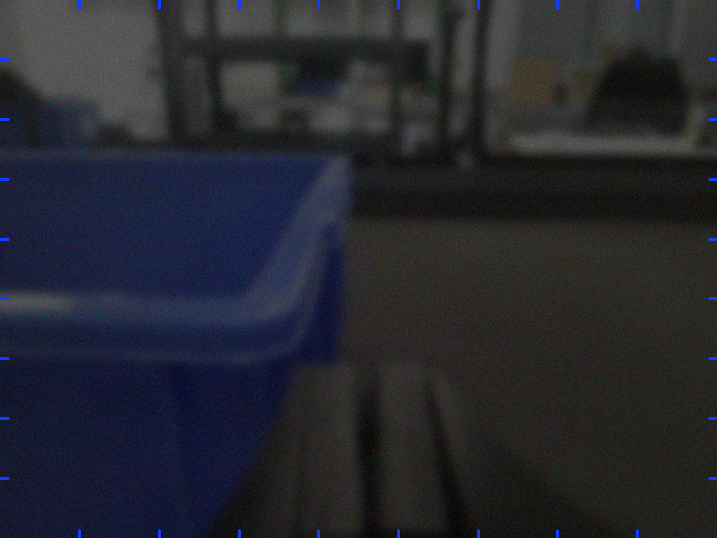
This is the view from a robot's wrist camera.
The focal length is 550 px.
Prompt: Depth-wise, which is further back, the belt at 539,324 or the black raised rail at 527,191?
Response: The black raised rail

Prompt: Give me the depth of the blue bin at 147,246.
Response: 531 mm

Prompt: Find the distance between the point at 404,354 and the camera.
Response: 503 mm

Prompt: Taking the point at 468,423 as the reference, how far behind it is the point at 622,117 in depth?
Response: 2832 mm

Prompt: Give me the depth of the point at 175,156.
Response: 496 mm

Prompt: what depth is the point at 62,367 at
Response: 182 mm

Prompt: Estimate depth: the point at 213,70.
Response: 1946 mm

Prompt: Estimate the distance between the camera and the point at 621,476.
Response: 352 mm

